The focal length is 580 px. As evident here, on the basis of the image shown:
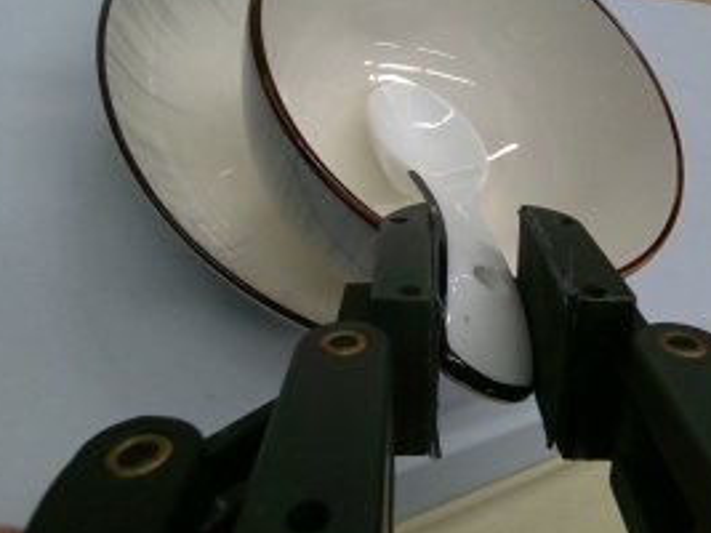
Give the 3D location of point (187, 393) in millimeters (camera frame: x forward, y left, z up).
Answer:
(154, 42, -32)

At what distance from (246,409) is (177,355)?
2.3 cm

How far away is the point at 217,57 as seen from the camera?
0.601 ft

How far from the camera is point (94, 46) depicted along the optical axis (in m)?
0.191

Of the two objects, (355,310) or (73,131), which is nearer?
(355,310)

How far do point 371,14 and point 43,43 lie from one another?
10.3 centimetres

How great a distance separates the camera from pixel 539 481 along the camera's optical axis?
0.168 metres

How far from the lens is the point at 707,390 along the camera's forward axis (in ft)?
0.196

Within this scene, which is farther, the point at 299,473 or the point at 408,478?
the point at 408,478

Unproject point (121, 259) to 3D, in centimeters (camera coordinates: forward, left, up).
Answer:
(16.4, 6.3, 0.2)

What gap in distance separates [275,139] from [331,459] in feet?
0.246

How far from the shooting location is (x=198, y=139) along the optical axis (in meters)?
0.171

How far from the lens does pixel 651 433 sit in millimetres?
64

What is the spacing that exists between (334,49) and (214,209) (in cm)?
5.6

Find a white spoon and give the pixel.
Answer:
(427,147)

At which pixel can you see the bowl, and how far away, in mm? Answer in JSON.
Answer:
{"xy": [547, 86], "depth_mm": 171}

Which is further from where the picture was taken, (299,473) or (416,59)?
(416,59)

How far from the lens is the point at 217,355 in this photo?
0.160m

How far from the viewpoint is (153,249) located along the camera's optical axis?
16.8cm
